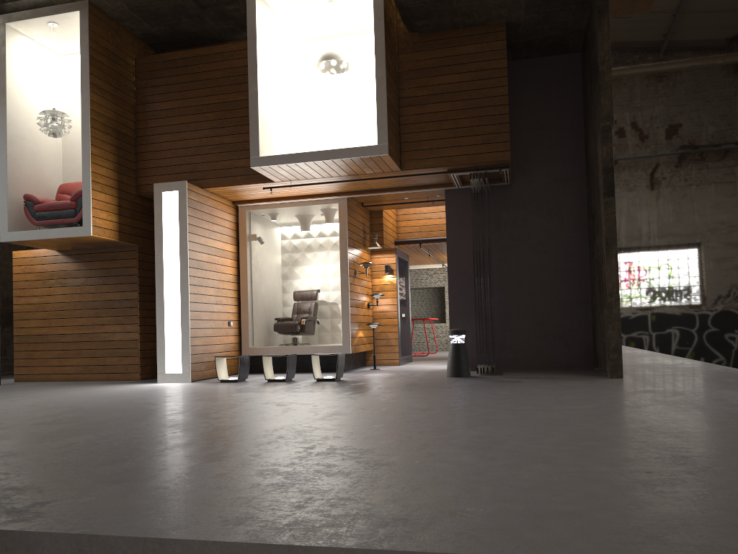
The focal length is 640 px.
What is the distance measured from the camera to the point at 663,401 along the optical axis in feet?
18.6

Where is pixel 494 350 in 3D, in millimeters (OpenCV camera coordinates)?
(1899, 626, 9694)

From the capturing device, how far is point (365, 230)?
40.1ft

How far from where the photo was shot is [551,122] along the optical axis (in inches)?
408

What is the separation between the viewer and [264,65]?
30.6 feet

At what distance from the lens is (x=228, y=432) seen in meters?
4.63

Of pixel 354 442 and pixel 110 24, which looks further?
pixel 110 24

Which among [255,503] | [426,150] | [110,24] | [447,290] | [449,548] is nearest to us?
[449,548]

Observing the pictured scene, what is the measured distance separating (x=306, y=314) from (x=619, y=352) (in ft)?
20.0

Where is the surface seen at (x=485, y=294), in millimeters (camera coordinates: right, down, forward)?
(1709, -209, 9374)

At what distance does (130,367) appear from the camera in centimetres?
1047

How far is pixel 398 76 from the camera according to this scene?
31.3ft

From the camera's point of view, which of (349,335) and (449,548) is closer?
(449,548)

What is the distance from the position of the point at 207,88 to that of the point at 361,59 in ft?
8.37

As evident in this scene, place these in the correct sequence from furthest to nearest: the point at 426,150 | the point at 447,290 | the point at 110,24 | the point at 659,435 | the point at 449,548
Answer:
1. the point at 447,290
2. the point at 110,24
3. the point at 426,150
4. the point at 659,435
5. the point at 449,548

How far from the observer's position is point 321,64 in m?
9.70

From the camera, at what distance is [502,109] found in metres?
9.15

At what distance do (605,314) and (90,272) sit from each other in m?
8.15

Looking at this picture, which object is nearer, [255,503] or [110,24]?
[255,503]

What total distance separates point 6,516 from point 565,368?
29.2ft

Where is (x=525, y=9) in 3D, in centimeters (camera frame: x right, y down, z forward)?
(217, -414, 882)

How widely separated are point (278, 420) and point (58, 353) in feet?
23.8

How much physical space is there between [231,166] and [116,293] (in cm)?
286
